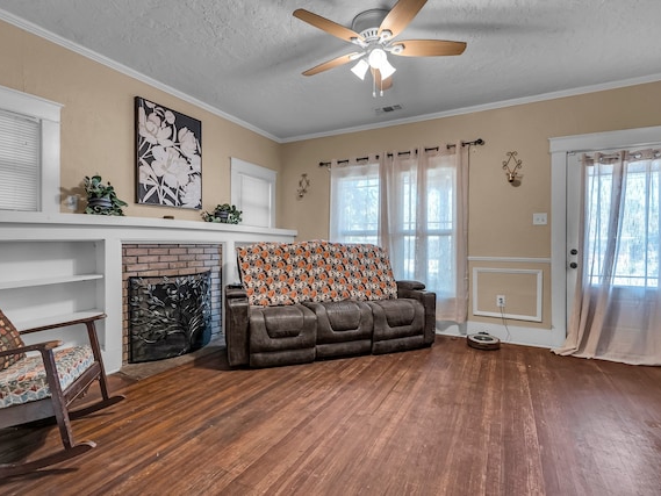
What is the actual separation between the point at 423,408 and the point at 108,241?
2.56 m

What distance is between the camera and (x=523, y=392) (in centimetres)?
237

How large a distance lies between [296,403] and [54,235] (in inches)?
78.1

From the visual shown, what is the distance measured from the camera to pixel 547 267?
11.2ft

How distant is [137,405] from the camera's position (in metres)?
2.08

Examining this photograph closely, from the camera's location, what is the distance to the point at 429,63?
2.80 metres

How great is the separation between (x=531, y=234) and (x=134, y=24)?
388 centimetres

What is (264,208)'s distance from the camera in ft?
15.0

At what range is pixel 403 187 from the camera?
403 cm

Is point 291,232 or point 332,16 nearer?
point 332,16

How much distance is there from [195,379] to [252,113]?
2.90 m

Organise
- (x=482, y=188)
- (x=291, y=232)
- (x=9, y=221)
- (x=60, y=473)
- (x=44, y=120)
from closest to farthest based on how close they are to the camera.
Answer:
(x=60, y=473), (x=9, y=221), (x=44, y=120), (x=482, y=188), (x=291, y=232)

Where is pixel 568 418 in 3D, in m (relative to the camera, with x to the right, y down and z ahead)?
(1.40, 1.00, 2.00)

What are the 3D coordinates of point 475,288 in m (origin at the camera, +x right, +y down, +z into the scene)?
(1.59, 0.45, 3.72)

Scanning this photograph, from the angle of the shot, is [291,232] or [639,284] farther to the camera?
[291,232]

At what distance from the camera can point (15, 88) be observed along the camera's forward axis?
223 cm

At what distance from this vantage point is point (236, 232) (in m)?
3.77

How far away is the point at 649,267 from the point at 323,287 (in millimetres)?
2918

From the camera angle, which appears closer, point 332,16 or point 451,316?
point 332,16

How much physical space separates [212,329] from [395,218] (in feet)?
7.94

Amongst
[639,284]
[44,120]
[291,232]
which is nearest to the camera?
[44,120]

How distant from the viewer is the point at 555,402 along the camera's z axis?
222cm

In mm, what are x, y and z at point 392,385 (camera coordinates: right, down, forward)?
(446, 1000, 2459)
